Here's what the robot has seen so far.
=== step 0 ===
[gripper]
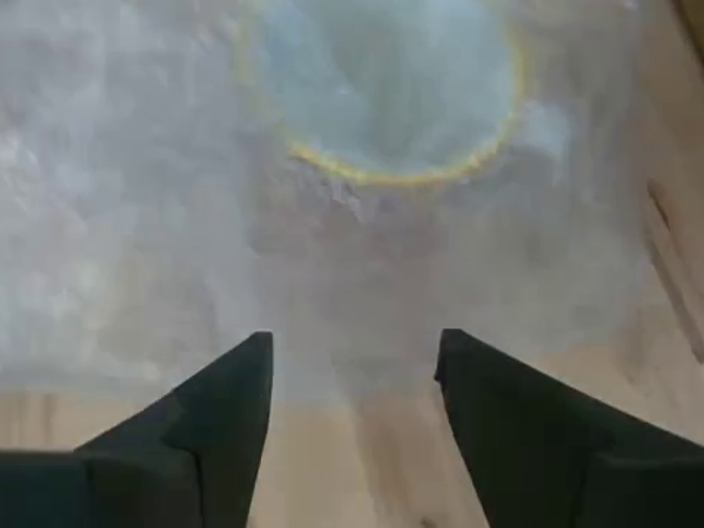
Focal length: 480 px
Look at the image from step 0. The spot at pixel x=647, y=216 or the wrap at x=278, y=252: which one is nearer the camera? the wrap at x=278, y=252
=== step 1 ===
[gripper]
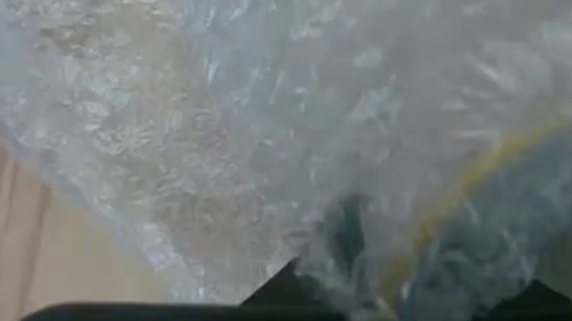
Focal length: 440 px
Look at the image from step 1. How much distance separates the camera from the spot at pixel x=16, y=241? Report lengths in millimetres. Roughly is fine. around 159 mm
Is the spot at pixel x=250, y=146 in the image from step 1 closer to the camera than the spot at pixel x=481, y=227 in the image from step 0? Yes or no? yes
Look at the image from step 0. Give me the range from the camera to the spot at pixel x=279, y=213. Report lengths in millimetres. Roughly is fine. around 245 mm
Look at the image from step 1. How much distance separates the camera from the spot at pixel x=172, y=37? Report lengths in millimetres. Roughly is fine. around 157 mm
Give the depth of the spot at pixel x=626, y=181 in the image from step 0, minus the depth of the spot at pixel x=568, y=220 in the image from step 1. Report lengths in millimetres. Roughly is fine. 155 mm
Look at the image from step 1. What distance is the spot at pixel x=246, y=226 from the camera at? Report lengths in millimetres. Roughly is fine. around 161 mm
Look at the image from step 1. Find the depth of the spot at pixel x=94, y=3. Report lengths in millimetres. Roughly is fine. around 155 mm
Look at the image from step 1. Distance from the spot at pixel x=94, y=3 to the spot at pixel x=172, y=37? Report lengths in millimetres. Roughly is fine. around 28 mm
